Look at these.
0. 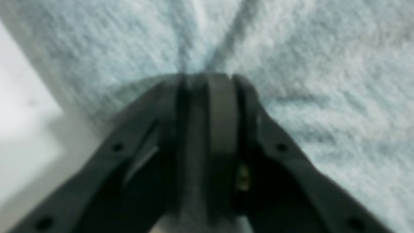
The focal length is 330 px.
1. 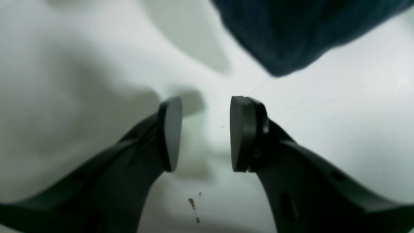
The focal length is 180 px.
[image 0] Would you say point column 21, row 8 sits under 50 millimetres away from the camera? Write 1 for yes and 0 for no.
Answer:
0
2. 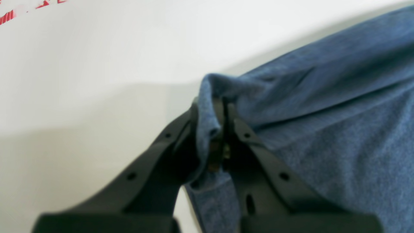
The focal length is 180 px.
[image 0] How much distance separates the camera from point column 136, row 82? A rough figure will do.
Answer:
108 millimetres
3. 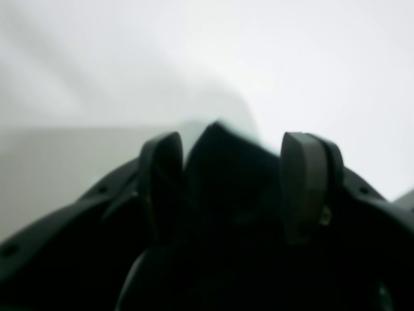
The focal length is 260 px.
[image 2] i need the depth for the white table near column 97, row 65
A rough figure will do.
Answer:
147 millimetres
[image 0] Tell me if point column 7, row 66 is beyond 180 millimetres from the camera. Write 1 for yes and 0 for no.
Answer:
0
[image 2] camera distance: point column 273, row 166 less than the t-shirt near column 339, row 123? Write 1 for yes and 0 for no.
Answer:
1
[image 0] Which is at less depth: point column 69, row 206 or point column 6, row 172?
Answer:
point column 69, row 206
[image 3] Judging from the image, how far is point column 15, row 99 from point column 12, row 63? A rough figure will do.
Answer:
19 millimetres
